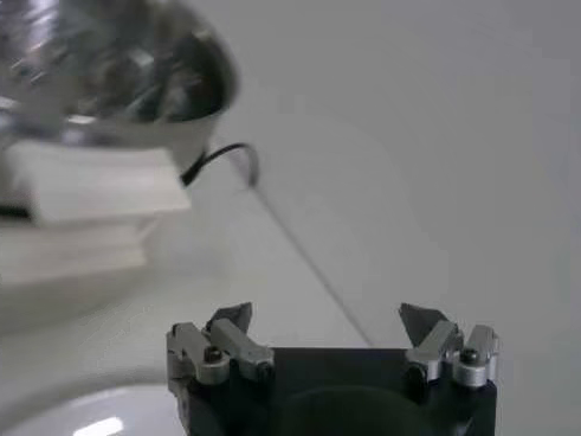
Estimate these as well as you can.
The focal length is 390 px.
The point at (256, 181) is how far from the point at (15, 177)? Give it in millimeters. About 400 mm
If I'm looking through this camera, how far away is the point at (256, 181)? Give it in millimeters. About 569 mm
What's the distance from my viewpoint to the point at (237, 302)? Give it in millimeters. About 436 mm
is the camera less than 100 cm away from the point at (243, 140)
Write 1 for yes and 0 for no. 1
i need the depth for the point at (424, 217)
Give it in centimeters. About 45 cm
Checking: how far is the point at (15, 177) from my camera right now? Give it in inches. About 7 in
